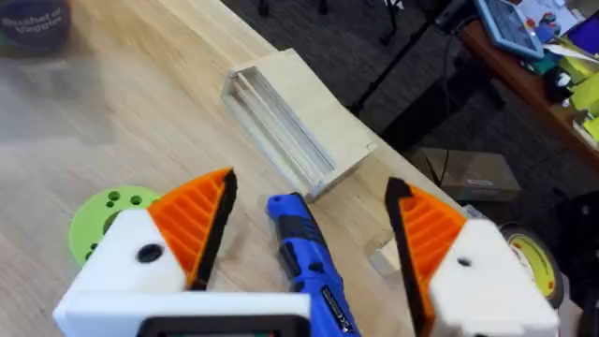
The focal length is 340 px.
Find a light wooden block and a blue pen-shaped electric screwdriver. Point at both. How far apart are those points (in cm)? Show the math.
Light wooden block: at (311, 136), depth ≈ 41.4 cm
Blue pen-shaped electric screwdriver: at (304, 254), depth ≈ 35.2 cm
Offset across the image ≈ 12.7 cm
Depth offset = 41.4 − 35.2 = 6.2 cm
Distance = √(offset across the image² + depth offset²) = √(12.7² + 6.2²) = 14.1 cm
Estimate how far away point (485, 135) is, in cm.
232.5
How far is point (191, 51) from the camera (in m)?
0.469
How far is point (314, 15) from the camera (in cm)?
217.7
